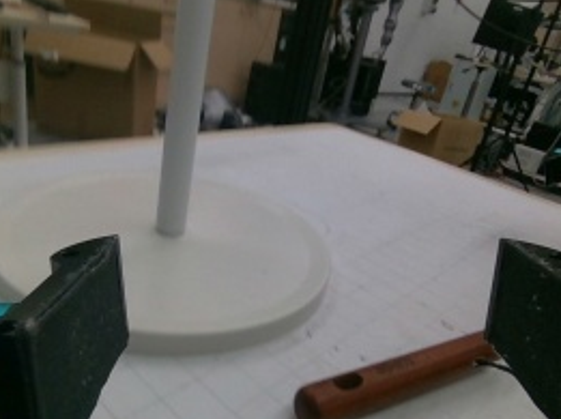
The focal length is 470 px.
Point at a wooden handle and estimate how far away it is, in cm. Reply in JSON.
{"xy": [366, 389], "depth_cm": 19.7}
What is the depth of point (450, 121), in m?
2.71
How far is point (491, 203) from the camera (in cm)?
53.1
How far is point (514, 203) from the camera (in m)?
0.55
